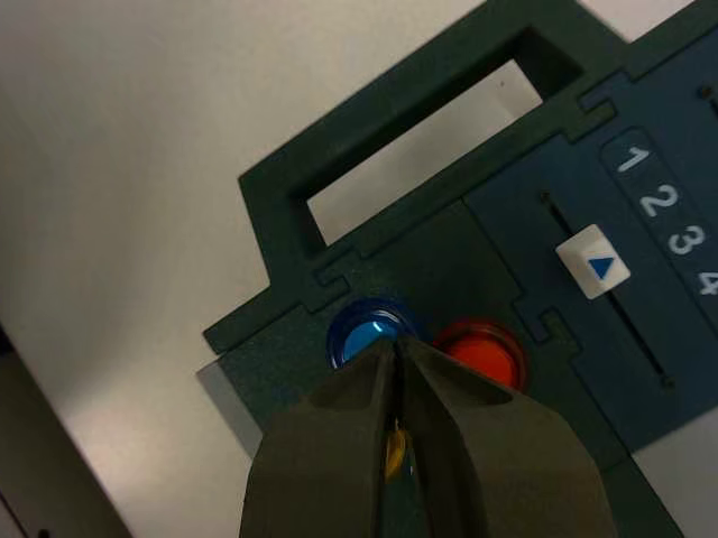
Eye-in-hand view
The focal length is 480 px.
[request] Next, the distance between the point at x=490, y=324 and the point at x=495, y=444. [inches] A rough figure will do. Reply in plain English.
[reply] The distance from the point at x=490, y=324 to the point at x=495, y=444 is 3 in.
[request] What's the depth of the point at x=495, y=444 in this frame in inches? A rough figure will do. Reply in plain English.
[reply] The point at x=495, y=444 sits 3 in from the camera.
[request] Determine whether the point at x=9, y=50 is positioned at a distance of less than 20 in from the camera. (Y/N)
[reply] Y
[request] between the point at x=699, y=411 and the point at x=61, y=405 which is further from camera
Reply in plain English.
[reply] Comparing the point at x=699, y=411 with the point at x=61, y=405, the object at greater depth is the point at x=61, y=405.
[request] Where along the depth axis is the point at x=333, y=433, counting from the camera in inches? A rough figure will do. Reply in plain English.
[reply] The point at x=333, y=433 is at a depth of 3 in.
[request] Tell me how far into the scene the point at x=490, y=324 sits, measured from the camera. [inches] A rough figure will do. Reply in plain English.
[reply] The range from the camera to the point at x=490, y=324 is 6 in.
